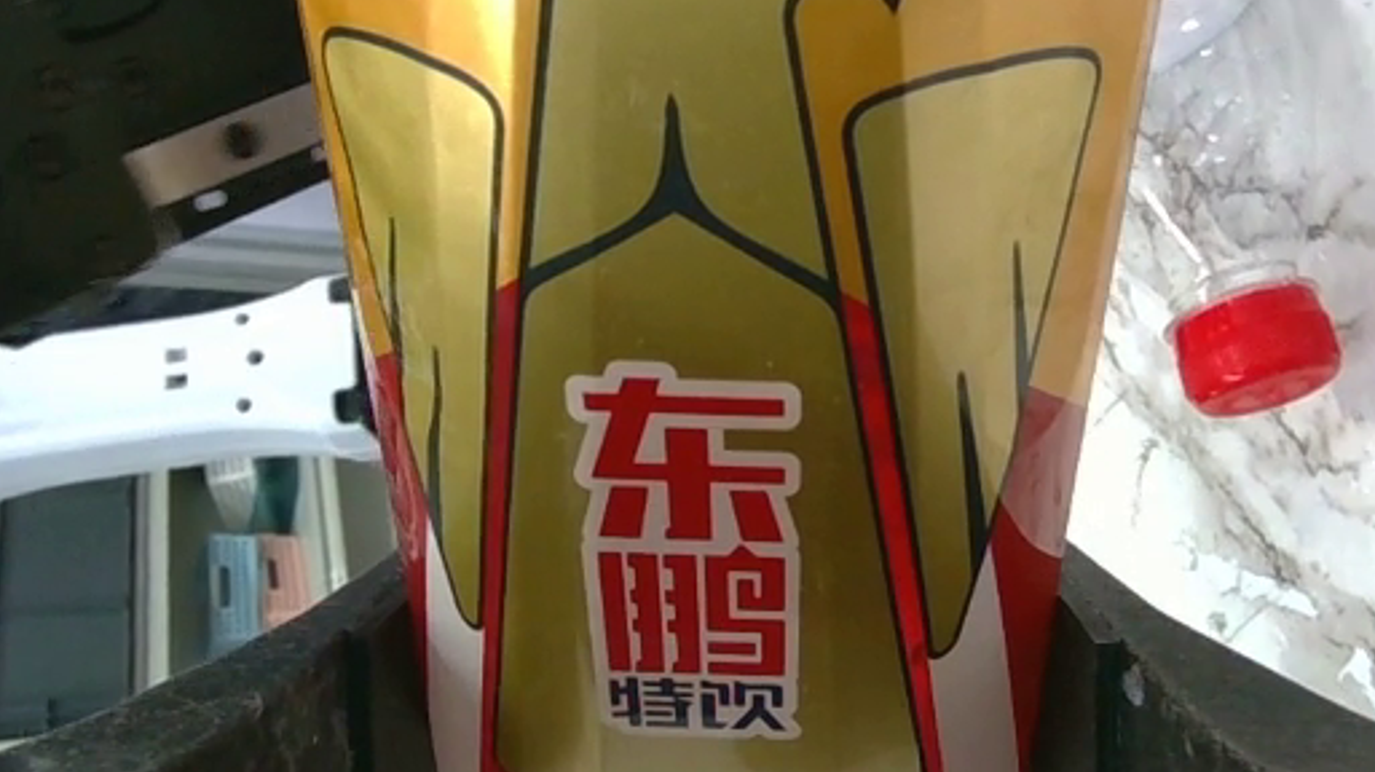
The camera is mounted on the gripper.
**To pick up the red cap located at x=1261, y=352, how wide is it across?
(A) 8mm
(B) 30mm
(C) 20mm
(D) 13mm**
B

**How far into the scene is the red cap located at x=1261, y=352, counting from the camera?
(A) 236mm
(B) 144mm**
A

